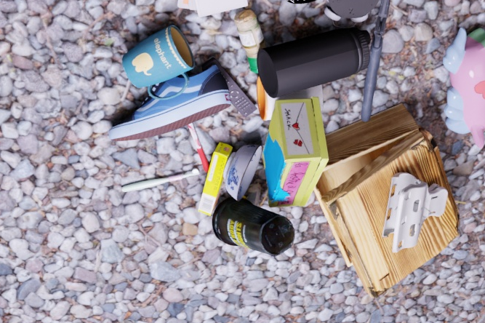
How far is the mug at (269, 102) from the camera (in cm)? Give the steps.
Opposite edges: (256, 93), (322, 103)
Physical span ~ 12.0 cm
Span in the image = sqrt((322 - 256)**2 + (103 - 93)**2) = 67 px
Focal length ~ 670 px
Distance = focal length * physical span / span in the image = 670 * 12.0 / 67 = 120.0 cm
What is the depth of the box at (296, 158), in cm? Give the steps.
Opposite edges: (292, 99), (299, 206)
Physical span ~ 19.0 cm
Span in the image = sqrt((299 - 292)**2 + (206 - 99)**2) = 107 px
Distance = focal length * physical span / span in the image = 670 * 19.0 / 107 = 119.0 cm
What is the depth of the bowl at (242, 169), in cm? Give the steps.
Opposite edges: (254, 145), (234, 199)
Physical span ~ 10.9 cm
Span in the image = sqrt((254 - 234)**2 + (199 - 145)**2) = 58 px
Distance = focal length * physical span / span in the image = 670 * 10.9 / 58 = 125.9 cm
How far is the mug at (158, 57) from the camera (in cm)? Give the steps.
Opposite edges: (129, 81), (191, 50)
Physical span ~ 11.6 cm
Span in the image = sqrt((191 - 129)**2 + (81 - 50)**2) = 69 px
Distance = focal length * physical span / span in the image = 670 * 11.6 / 69 = 112.6 cm
